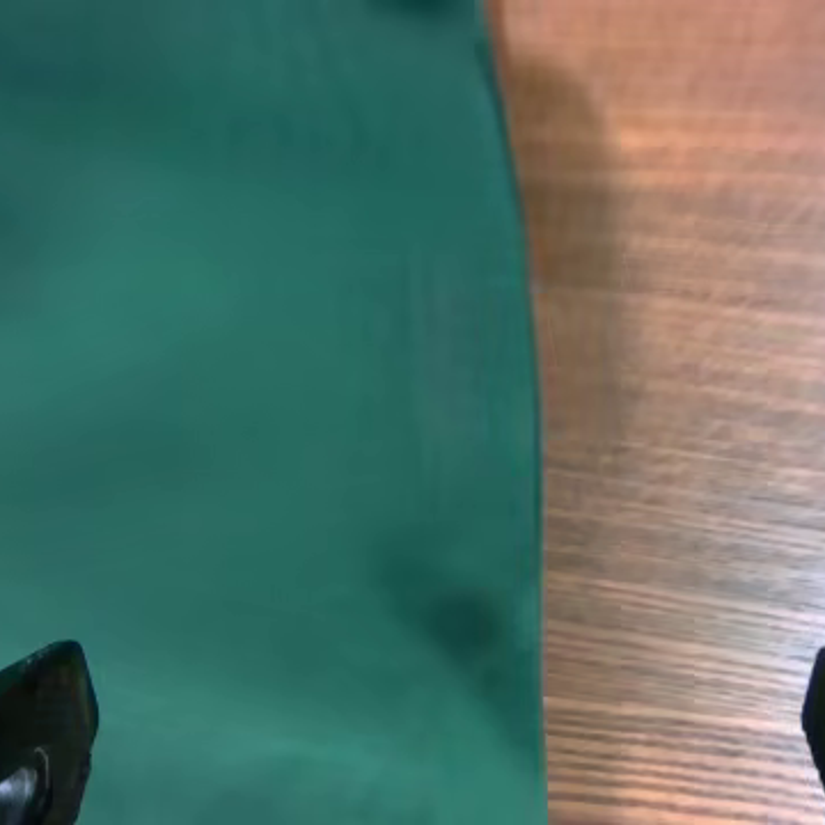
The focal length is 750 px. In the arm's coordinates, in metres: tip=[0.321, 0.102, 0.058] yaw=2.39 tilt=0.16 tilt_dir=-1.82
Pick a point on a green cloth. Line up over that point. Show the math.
Green cloth: pixel (140, 363)
Spot straight below the gripper: (493, 476)
Error right in the picture ~ -0.078 m
Error up in the picture ~ 0.024 m
Picture right, in the arm's axes = (cos(yaw), sin(yaw)) = (cos(2.39), sin(2.39)) = (-0.731, 0.683)
Picture up, in the arm's axes = (-sin(yaw), cos(yaw)) = (-0.683, -0.731)
Move = error right * picture right + error up * picture up = -0.078 * (-0.731, 0.683) + 0.024 * (-0.683, -0.731) = (0.041, -0.071) m
New position = tip + move = (0.321, 0.102) + (0.041, -0.071) = (0.362, 0.031) m
Distance to move = sqrt(0.041**2 + (-0.071)**2) = 0.082 m
Lined up before moving (within 0.02 m)? 0.082 >= 0.02, so no
